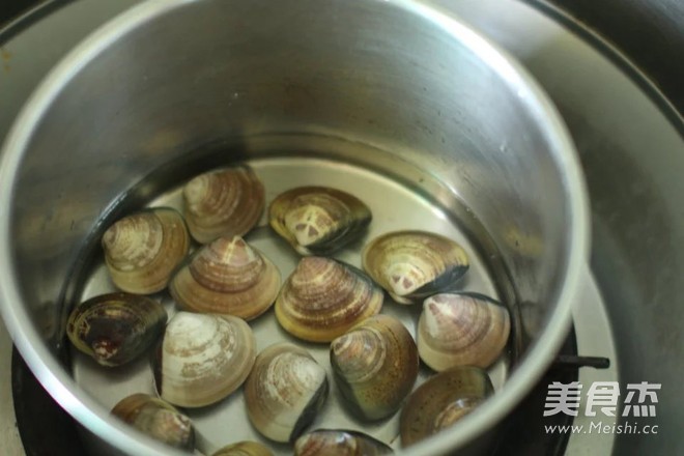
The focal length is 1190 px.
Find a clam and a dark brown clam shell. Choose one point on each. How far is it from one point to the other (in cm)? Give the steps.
Clam: pixel (325, 300), depth ≈ 49.5 cm
Dark brown clam shell: pixel (116, 326), depth ≈ 47.7 cm
Offset in the image plane ≈ 8.4 cm
Depth offset = 49.5 − 47.7 = 1.8 cm
Straight-line distance = √(offset in the image plane² + depth offset²) = √(8.4² + 1.8²) = 8.6 cm
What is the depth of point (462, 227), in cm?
55.2
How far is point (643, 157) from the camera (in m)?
0.511
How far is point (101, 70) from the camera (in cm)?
47.7
